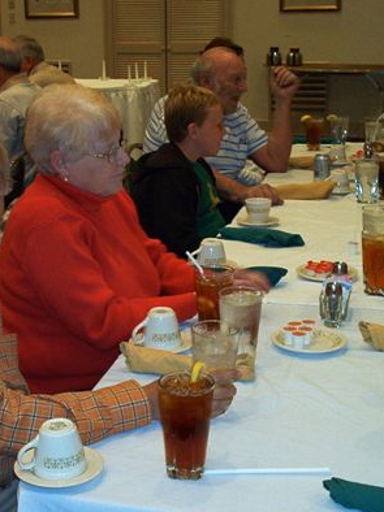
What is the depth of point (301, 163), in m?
4.254
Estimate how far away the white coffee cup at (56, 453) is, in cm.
122.8
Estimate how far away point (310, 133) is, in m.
4.719
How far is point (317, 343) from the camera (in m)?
1.789
